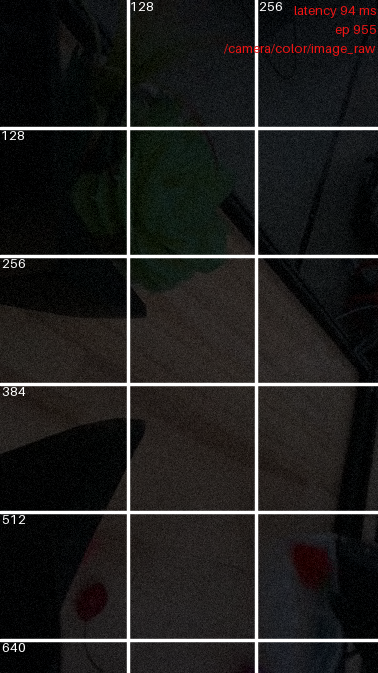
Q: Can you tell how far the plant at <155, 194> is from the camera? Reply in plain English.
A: Looking through the camera, the plant at <155, 194> is about 17 centimetres away.
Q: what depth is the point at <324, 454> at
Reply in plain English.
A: The distance between the lens and the point at <324, 454> is 58 centimetres.
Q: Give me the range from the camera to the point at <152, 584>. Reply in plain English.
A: Looking through the camera, the point at <152, 584> is about 33 centimetres away.
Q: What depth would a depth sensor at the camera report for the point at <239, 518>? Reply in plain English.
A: The depth of the point at <239, 518> is 43 centimetres.
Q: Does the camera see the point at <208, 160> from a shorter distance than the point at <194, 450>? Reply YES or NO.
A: YES.
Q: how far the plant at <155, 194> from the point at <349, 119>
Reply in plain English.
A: The actual distance between the plant at <155, 194> and the point at <349, 119> is close to 383 centimetres.
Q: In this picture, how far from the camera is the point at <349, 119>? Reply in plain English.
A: From the look of it, the point at <349, 119> is 309 centimetres from the camera.
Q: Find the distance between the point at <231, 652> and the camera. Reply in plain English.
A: The point at <231, 652> sits 40 centimetres from the camera.
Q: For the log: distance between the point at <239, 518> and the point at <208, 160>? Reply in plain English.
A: Between the point at <239, 518> and the point at <208, 160>, the distance is 41 centimetres.
